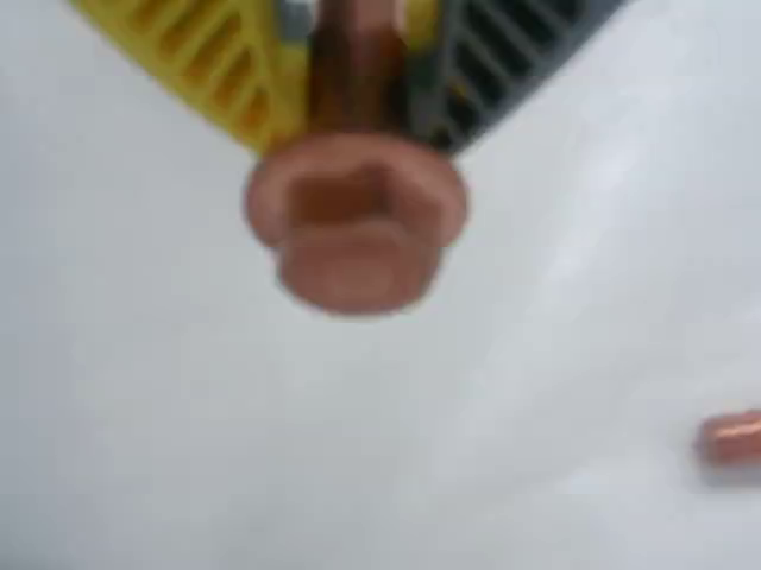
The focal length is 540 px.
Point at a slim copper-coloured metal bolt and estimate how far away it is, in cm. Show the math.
Position in the image: (730, 438)
Opposite edges: (729, 415), (729, 464)
Apparent size = 464 - 415 = 49 px
Actual size: about 2.1 cm
Depth = focal length * actual size / apparent size = 540 * 2.1 / 49 = 23.1 cm
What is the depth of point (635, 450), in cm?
23.8
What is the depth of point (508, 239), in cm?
22.1
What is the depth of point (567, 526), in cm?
24.7
